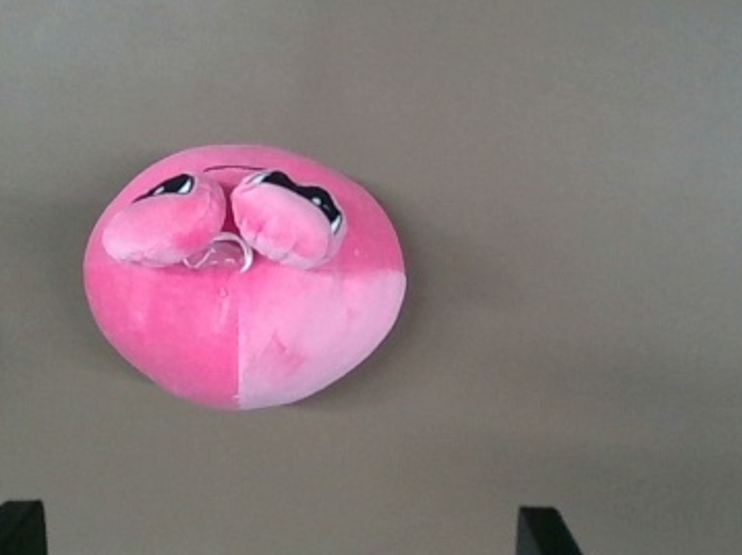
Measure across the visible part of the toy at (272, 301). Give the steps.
Physical span ≈ 16.4 cm
Edge pixels: (143, 172), (345, 374)
Span in the image = √((345 − 143)² + (374 − 172)²) = 286 px
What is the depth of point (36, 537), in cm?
14.6
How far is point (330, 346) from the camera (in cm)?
44.9
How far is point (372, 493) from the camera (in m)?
0.566
